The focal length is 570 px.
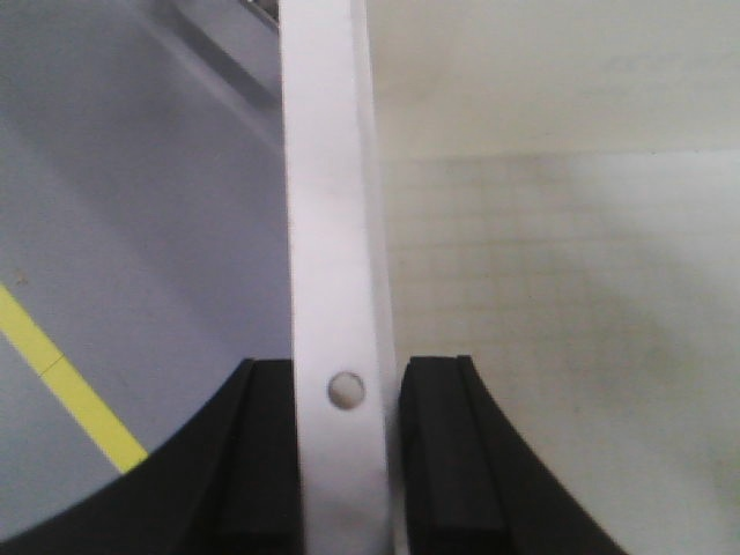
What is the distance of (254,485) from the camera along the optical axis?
0.265 feet

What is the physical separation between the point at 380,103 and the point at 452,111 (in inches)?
1.54

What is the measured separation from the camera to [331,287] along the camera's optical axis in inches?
3.90

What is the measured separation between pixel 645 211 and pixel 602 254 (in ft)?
0.125

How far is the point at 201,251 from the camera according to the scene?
1.133 meters

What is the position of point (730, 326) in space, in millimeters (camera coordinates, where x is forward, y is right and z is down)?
(319, 207, 41)

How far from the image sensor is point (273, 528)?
0.073 metres

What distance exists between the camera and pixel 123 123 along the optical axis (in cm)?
124.1

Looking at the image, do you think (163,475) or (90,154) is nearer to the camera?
(163,475)

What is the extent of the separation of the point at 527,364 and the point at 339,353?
0.782 ft

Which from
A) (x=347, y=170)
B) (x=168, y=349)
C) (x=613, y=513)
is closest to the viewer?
(x=347, y=170)

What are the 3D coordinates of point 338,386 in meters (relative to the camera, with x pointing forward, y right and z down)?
(0.093, -0.003, 0.022)

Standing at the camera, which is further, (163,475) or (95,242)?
(95,242)

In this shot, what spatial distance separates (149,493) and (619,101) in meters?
0.284

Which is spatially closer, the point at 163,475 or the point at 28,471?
the point at 163,475

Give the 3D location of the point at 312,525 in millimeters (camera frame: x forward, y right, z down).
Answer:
(89, -7, 42)

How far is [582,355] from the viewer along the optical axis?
0.311 m

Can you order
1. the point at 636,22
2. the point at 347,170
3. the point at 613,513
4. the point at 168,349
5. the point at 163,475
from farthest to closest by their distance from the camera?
the point at 168,349 > the point at 613,513 > the point at 636,22 > the point at 347,170 > the point at 163,475

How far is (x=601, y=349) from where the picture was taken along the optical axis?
1.025 ft

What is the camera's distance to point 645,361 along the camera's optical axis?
0.311 meters

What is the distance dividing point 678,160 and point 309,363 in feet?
1.075

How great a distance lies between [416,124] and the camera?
0.954 ft

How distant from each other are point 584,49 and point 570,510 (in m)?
0.205
